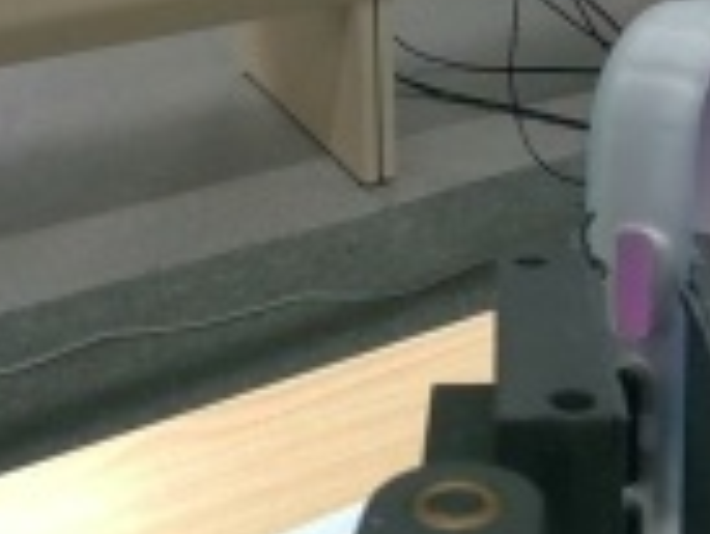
Input: I want the one farther from the camera, the point at x=562, y=152 or the point at x=158, y=23.
Output: the point at x=562, y=152
Input: I want the one farther from the camera, the point at x=90, y=334 or the point at x=287, y=44.
Output: the point at x=287, y=44
Input: I want the one farther from the camera, the point at x=168, y=370 or the point at x=536, y=329.
Output: the point at x=168, y=370
Input: the camera and the point at x=101, y=80 more than 500 centimetres apart? Write 1 for yes and 0 for no.
Output: 0
Input: What is the Euclidean distance between the point at x=90, y=334 and the point at x=158, y=23?
Output: 43 centimetres
